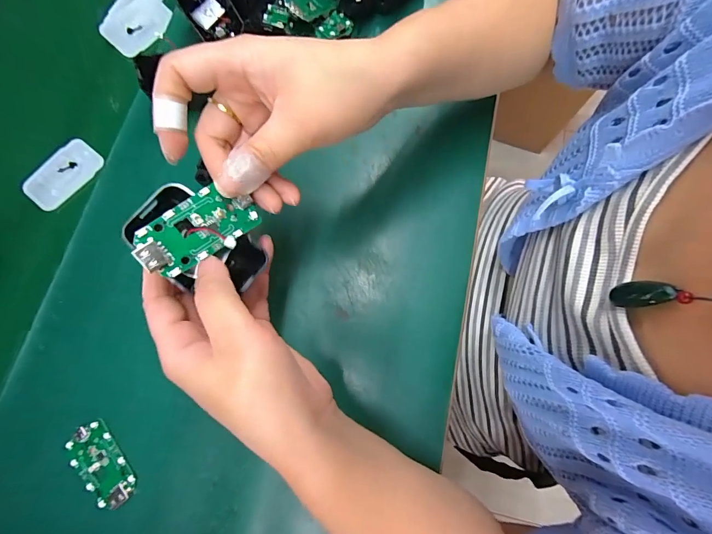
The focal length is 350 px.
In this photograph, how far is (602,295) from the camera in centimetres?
19.9

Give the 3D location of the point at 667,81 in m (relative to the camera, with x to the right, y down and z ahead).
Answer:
(0.171, -0.102, 0.190)

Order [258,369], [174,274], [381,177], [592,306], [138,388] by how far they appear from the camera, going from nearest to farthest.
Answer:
[258,369]
[174,274]
[592,306]
[138,388]
[381,177]

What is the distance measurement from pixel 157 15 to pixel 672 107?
0.461 m

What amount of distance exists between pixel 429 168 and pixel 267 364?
25.4cm

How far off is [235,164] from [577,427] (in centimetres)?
22.7

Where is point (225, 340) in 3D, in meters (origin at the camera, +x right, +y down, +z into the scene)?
(-0.059, 0.034, 0.159)

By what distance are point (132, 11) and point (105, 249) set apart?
0.258 metres

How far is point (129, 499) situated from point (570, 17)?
0.469m

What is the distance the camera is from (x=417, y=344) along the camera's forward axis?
332mm

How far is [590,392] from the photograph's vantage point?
0.552 ft

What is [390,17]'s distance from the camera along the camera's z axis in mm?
369

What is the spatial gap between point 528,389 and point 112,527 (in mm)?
310

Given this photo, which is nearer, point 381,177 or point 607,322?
point 607,322

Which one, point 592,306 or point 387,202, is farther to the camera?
point 387,202

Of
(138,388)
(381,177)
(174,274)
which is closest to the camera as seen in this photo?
(174,274)

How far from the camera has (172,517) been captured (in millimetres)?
258

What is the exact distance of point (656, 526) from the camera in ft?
0.467

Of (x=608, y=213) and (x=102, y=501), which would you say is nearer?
(x=608, y=213)

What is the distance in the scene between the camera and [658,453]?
148 mm

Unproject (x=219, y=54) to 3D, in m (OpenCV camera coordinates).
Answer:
(-0.065, -0.101, 0.165)

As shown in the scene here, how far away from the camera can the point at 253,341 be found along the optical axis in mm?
161

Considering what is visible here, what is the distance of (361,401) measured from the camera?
28.4 centimetres
